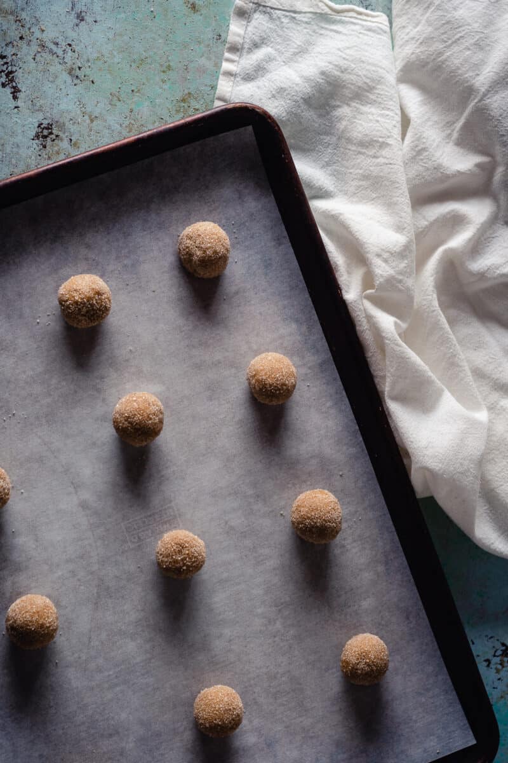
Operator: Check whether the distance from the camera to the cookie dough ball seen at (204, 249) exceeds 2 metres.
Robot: No
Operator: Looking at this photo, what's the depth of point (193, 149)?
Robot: 0.714 metres
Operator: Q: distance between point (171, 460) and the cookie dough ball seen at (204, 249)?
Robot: 0.135 metres
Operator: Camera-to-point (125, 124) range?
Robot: 0.747 metres
